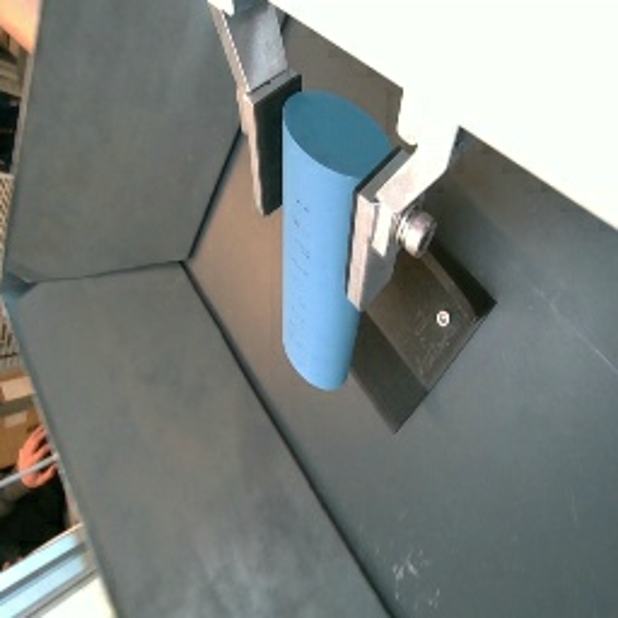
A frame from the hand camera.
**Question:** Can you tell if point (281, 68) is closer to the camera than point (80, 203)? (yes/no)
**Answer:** Yes

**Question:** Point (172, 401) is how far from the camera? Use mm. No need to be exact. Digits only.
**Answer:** 432

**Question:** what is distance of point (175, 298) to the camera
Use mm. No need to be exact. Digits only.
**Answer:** 479

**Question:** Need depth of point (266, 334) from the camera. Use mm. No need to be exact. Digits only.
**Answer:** 425

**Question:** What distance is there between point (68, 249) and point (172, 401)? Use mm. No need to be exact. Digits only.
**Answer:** 210

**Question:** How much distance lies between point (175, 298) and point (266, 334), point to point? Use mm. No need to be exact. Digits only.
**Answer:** 137

